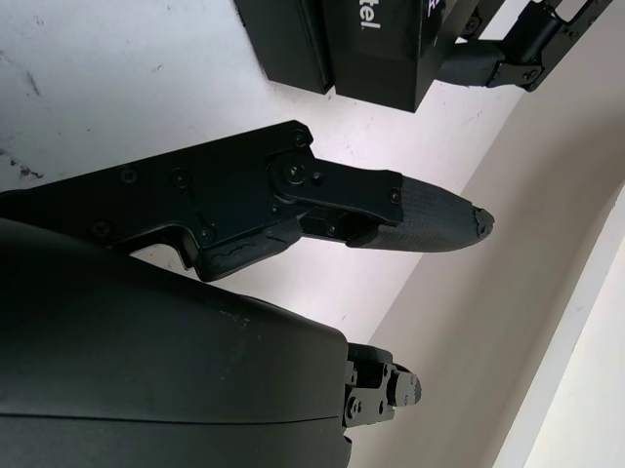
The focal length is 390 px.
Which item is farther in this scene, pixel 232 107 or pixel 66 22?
pixel 232 107

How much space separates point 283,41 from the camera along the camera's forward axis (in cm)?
14.3

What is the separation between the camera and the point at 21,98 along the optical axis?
0.335ft

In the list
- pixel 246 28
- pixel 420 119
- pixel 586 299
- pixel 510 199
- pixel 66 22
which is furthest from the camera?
pixel 510 199

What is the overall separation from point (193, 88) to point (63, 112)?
0.04 meters

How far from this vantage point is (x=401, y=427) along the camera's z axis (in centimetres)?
51.4

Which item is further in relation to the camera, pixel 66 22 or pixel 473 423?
pixel 473 423

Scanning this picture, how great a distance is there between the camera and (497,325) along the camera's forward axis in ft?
1.81

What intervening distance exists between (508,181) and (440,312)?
0.27 m

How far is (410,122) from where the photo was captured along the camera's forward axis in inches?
12.55

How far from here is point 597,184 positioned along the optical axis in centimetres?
65.3

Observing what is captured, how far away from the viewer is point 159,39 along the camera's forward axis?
12.4cm

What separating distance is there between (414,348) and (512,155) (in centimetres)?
38.4

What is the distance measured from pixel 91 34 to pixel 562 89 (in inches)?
32.85

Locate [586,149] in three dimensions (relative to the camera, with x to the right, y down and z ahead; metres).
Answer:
(0.480, -0.154, 0.687)

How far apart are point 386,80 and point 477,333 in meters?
0.49

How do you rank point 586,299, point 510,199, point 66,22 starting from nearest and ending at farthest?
point 66,22 → point 586,299 → point 510,199

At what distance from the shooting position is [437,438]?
19.41 inches

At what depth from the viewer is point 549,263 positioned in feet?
1.93

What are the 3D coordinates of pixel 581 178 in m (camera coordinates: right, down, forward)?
(0.454, -0.098, 0.662)

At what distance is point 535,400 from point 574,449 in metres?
0.12

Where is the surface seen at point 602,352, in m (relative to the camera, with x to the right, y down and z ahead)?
(0.382, 0.160, 0.516)

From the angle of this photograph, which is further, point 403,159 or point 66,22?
point 403,159
